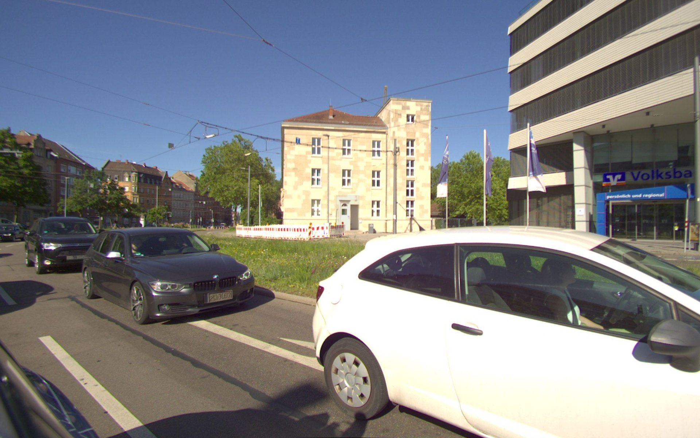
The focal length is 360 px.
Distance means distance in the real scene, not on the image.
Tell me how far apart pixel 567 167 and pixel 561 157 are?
40.8 inches

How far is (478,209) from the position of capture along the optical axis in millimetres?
63549

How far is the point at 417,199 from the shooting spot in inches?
1679

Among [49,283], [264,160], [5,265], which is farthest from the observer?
[264,160]

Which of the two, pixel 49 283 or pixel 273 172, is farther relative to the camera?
pixel 273 172

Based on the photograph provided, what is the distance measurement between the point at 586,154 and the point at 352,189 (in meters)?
23.1

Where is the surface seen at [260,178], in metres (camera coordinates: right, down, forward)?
(-15.55, -6.97, 66.94)

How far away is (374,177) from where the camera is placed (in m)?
43.6

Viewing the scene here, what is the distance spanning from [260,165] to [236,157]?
4655mm

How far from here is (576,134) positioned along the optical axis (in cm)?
2834

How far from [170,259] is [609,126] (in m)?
31.4

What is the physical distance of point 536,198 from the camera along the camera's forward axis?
116 feet

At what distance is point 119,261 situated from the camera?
19.2 ft

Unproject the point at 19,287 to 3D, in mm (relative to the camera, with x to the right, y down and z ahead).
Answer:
(-7872, 1629, 8814)

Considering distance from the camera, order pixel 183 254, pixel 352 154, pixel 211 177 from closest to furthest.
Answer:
pixel 183 254 < pixel 352 154 < pixel 211 177

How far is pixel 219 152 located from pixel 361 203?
37.1m

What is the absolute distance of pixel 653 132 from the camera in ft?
88.3

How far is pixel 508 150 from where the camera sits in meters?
35.2

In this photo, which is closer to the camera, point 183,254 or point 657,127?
point 183,254

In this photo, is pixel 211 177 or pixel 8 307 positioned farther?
pixel 211 177

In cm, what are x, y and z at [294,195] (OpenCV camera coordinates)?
(-572, -246, 4169)

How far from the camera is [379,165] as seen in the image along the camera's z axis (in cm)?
4352

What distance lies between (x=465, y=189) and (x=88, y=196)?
67.9m
